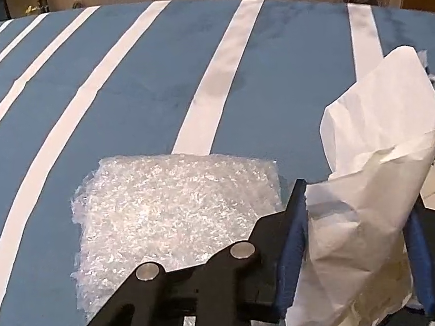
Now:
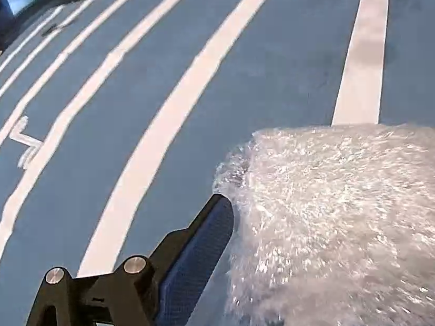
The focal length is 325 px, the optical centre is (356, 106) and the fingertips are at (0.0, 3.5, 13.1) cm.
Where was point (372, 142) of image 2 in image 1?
[178, 171]
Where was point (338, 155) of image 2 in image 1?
[151, 182]
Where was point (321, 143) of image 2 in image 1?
[140, 171]
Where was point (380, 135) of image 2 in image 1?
[185, 165]
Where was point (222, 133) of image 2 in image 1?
[88, 160]
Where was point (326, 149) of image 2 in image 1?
[143, 176]
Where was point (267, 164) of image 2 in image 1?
[103, 188]
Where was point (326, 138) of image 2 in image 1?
[145, 166]
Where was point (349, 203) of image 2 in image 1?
[153, 224]
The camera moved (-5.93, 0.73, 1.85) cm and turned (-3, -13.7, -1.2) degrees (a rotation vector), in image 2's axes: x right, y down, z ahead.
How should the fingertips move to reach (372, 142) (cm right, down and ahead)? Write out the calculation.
Match in image 1: (178, 171)
Lens distortion: too large to triangulate
Depth ≈ 14.0 cm
Right of the camera = (x − centre x) × depth / focal length = (372 − 356) × 14.0 / 325 = 0.7 cm
Down from the camera = (y − centre y) × depth / focal length = (142 − 106) × 14.0 / 325 = 1.6 cm
Offset = (right, down, depth) − fingertips = (0.7, 1.6, 14.0) − (0.0, 3.5, 13.1) = (0.7, -1.9, 0.9) cm
Between the fingers? maybe
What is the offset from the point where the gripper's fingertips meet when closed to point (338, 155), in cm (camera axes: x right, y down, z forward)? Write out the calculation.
Match in image 1: (151, 182)
Lens distortion: too large to triangulate
Depth ≈ 13.6 cm
Right of the camera = (x − centre x) × depth / focal length = (338 − 356) × 13.6 / 325 = -0.8 cm
Down from the camera = (y − centre y) × depth / focal length = (155 − 106) × 13.6 / 325 = 2.1 cm
Offset = (right, down, depth) − fingertips = (-0.8, 2.1, 13.6) − (0.0, 3.5, 13.1) = (-0.8, -1.4, 0.5) cm
Between the fingers? maybe
